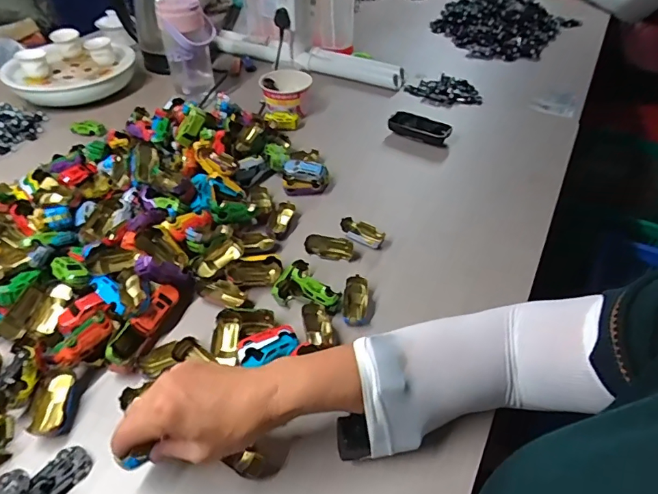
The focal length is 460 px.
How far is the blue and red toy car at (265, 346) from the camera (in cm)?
48.7
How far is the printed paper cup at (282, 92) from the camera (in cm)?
86.4
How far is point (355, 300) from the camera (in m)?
0.529
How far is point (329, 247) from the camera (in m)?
0.594
